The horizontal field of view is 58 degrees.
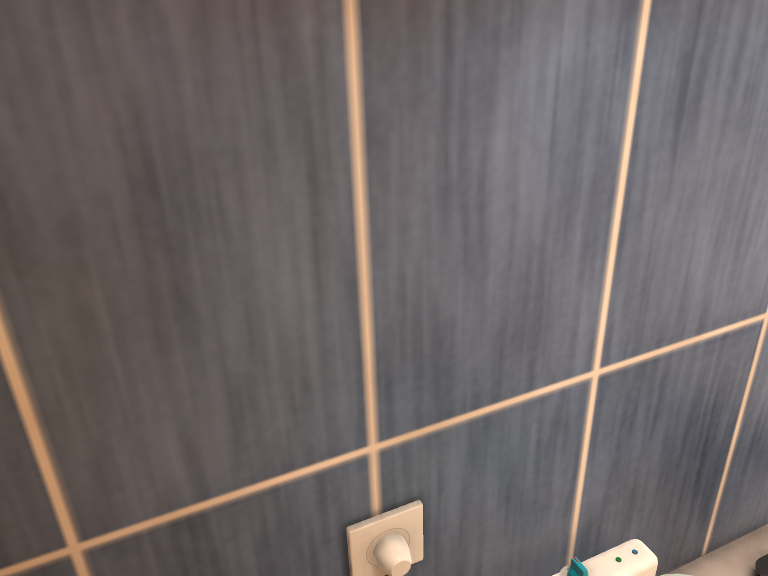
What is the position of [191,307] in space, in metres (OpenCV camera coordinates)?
(-0.145, 0.015, 0.516)

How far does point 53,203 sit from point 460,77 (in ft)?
1.006

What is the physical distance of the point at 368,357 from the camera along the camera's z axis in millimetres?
609

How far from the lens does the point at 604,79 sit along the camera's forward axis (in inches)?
23.25

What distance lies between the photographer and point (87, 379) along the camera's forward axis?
1.656ft

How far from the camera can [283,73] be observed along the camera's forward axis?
472 millimetres

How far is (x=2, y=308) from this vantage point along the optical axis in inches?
18.03

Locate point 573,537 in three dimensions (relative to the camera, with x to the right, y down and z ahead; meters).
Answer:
(0.242, 0.318, 0.874)

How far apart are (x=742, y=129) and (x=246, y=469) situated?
585 millimetres

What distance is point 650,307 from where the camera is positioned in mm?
746

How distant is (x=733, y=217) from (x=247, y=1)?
565 millimetres

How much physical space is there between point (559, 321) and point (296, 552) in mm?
348

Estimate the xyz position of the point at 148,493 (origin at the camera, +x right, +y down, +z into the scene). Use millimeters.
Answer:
(-196, 171, 570)

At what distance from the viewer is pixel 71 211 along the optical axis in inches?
17.75

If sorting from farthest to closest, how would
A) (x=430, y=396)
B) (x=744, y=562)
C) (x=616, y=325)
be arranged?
(x=744, y=562) > (x=616, y=325) > (x=430, y=396)

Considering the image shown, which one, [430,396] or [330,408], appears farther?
[430,396]

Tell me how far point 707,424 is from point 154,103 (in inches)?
31.02

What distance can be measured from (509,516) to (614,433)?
16.0cm

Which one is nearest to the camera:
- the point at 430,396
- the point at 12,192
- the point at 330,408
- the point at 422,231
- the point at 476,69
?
the point at 12,192

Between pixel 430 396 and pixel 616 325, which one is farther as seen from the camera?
pixel 616 325

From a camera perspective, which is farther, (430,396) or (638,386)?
(638,386)

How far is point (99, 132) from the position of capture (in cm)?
43.8

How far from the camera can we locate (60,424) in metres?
0.511
